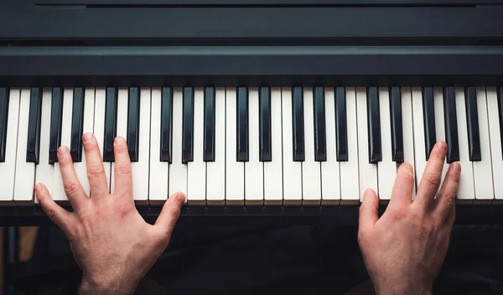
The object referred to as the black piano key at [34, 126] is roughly nine centimetres long.
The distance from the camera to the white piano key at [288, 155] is eighty-one centimetres.
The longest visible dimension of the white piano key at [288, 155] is fifteen centimetres.
